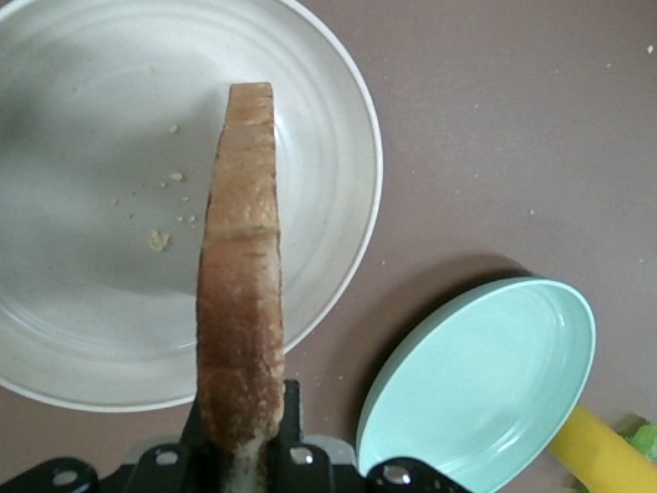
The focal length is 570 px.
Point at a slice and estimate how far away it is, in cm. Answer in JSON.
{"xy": [242, 267], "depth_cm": 12.6}
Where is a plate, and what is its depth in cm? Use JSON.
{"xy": [28, 221], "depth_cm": 22.6}
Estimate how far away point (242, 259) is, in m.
0.128
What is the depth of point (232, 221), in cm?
13.9
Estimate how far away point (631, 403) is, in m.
0.532
